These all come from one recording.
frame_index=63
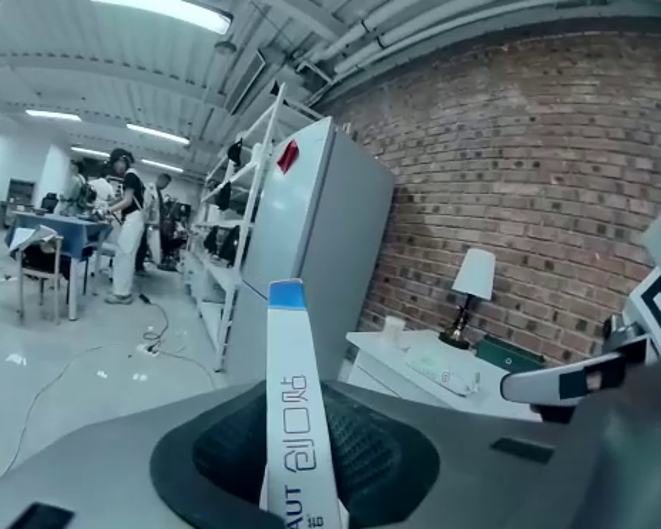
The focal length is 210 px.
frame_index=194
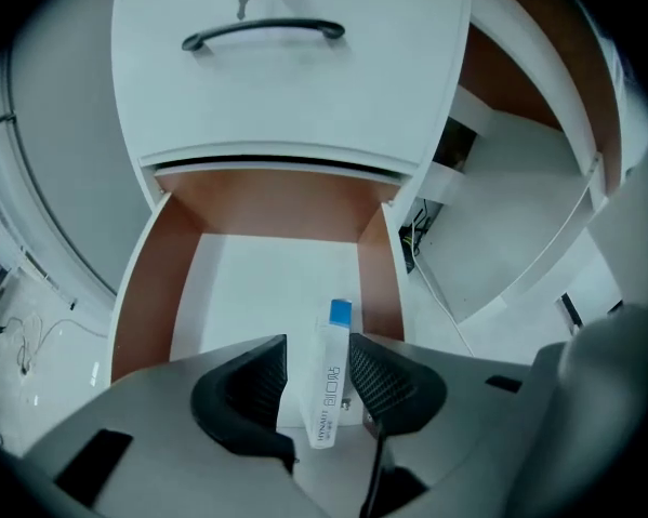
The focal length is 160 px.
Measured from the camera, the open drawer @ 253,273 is 23.9 cm away.
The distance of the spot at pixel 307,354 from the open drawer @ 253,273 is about 14.3 cm.
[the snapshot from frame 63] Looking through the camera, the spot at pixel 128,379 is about 84.4 cm away.
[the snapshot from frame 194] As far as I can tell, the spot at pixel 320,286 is 24.6 cm from the camera.
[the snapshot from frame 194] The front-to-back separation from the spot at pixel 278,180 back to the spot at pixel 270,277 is 7.7 cm.
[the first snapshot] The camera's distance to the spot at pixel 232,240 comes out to 126.0 cm.
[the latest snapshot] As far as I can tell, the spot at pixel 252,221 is 23.0 cm from the camera.
